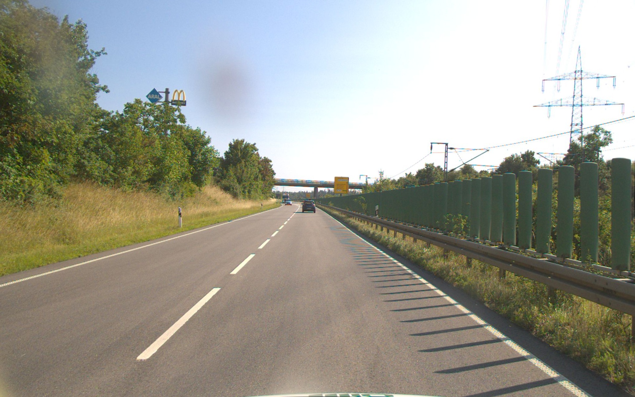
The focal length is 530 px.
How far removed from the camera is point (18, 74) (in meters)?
17.6

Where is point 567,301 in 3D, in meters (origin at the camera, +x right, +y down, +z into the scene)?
(3.34, 1.38, 7.29)

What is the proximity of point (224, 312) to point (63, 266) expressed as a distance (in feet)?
22.9

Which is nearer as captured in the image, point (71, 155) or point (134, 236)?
point (134, 236)

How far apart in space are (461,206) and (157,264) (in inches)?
292

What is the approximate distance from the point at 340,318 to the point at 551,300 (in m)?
3.02

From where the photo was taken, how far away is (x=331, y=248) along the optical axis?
1800 centimetres

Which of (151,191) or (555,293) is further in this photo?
(151,191)

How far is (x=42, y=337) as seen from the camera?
237 inches

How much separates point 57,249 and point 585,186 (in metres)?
14.1

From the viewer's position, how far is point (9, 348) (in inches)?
221

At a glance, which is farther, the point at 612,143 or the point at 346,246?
the point at 612,143

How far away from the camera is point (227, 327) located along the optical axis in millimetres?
6523

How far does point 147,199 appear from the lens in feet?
114

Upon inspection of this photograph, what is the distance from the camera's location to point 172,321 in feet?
22.5

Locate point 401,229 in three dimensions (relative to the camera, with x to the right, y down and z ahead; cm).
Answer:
(271, 112, 1830)

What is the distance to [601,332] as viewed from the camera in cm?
601

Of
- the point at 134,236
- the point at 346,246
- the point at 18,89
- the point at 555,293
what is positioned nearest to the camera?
the point at 555,293

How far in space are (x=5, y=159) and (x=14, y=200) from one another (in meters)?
1.38

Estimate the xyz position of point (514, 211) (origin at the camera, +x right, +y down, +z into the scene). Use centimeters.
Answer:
(332, 27, 926)

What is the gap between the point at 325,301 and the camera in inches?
325

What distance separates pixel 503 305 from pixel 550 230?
1272 millimetres

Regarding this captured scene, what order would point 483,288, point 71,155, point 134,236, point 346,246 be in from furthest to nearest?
1. point 71,155
2. point 134,236
3. point 346,246
4. point 483,288
